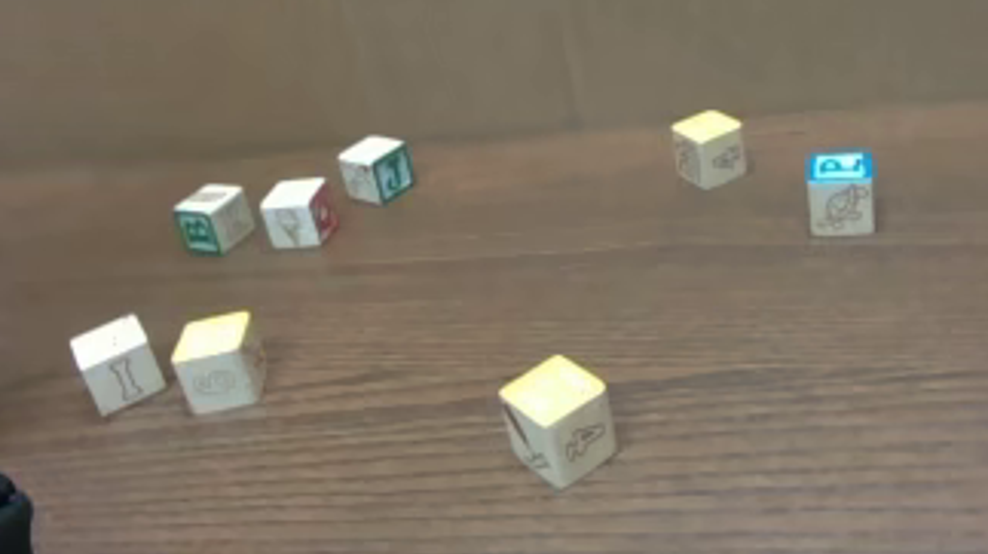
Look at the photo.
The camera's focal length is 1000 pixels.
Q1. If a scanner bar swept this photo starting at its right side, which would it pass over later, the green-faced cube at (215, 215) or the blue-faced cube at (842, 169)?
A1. the green-faced cube

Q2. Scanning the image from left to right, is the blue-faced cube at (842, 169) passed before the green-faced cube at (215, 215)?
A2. no

